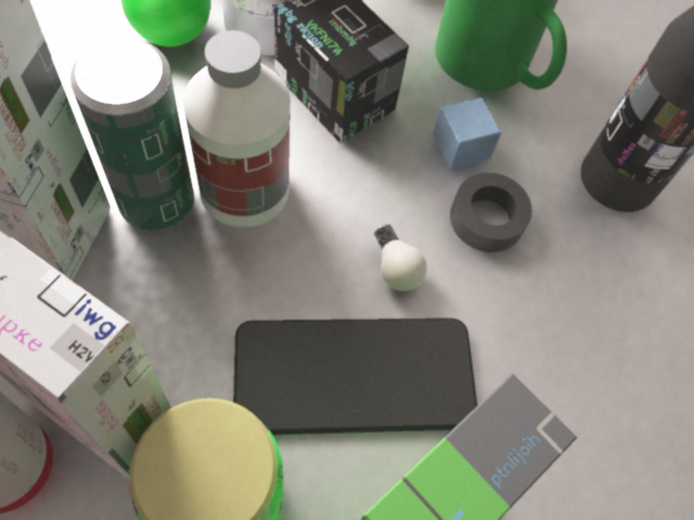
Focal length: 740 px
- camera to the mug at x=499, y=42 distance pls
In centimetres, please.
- Looks like 53.9 centimeters.
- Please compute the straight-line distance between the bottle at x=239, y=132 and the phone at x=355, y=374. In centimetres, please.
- 16.4 centimeters or so.
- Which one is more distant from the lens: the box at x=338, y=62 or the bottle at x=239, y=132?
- The more distant is the box.
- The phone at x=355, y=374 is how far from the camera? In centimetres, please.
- Close to 46.3 centimeters.
